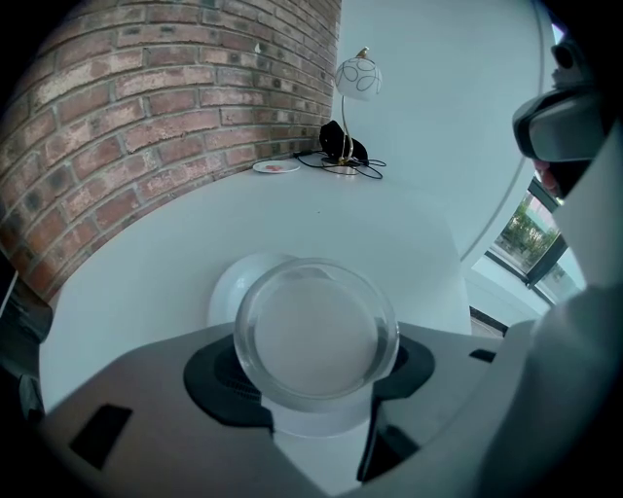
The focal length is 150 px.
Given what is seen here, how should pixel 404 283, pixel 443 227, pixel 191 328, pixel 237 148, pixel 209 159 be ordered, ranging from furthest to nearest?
pixel 237 148
pixel 209 159
pixel 443 227
pixel 404 283
pixel 191 328

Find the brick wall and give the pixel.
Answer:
[146, 106]

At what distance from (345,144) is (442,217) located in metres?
0.393

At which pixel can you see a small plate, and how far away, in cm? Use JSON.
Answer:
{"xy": [274, 166], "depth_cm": 43.3}

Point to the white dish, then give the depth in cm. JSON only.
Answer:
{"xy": [231, 289], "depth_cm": 12.8}

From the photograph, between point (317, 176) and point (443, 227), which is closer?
point (443, 227)

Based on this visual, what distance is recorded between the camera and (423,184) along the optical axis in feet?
1.978

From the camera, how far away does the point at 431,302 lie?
13.9cm

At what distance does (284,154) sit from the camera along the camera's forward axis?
538mm

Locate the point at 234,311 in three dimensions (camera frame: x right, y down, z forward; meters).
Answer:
(-0.069, 0.058, 0.116)

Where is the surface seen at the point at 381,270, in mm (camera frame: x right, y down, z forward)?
(87, 29, 173)

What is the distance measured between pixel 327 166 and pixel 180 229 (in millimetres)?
444

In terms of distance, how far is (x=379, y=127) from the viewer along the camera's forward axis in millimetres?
574

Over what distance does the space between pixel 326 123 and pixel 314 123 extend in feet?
0.418

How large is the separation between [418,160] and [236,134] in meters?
0.784

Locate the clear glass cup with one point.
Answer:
(316, 335)

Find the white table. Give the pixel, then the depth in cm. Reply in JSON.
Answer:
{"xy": [410, 243], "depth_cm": 21.7}

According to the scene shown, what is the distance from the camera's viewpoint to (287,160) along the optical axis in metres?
0.557

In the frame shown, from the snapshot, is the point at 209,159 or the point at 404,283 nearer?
the point at 404,283

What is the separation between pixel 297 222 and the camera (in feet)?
0.767

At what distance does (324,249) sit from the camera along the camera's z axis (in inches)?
7.60

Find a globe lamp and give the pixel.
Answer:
(355,78)

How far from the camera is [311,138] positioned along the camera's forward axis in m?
0.630
